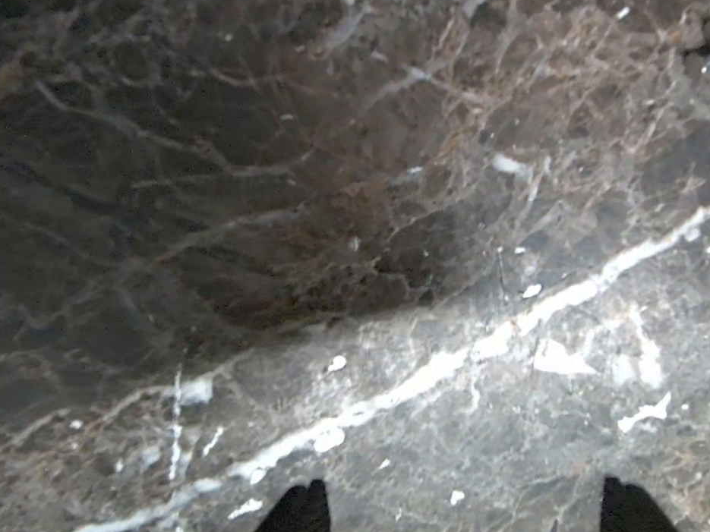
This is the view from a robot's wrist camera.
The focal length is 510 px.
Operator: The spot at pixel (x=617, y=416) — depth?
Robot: 146 millimeters or so.
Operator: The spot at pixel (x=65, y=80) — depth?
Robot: 121 millimeters or so.
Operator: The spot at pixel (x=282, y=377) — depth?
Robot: 142 millimeters or so.
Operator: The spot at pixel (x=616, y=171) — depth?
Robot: 124 millimeters or so.
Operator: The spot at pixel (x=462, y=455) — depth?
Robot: 149 millimeters or so.
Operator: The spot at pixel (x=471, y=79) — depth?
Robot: 119 millimeters or so.
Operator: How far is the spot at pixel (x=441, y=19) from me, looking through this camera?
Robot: It's 115 millimeters away.
